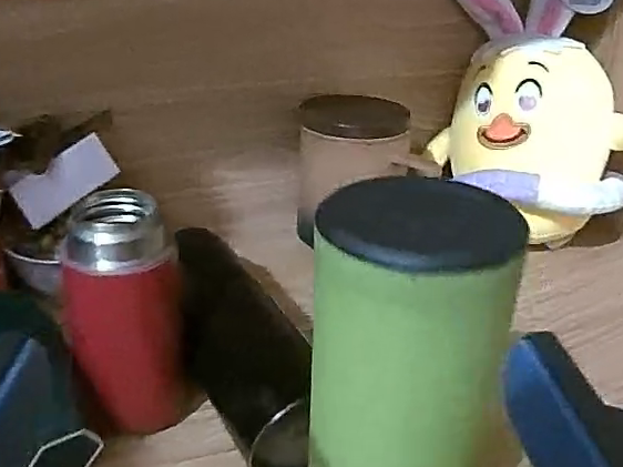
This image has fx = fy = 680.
If an editor dragged the two together until they overlapped, respecting occlusion by depth, which of the red flask or the green cup would get covered?
A. the green cup
B. the red flask
Answer:
B
Sliding the camera sideways to centre the green cup, which way should it move, left or right?
A. left
B. right
Answer:
B
If the arm must stay on the far side of the red flask from the black cylinder at [252, 372], which side of the red flask should it be on, right or left?
A. right
B. left
Answer:
B
In the camera view, does sliding the green cup toward the red flask mean moving it left or right?
A. left
B. right
Answer:
A
Dragging both straight at the camera, does the green cup reach it before the red flask?
A. yes
B. no
Answer:
A
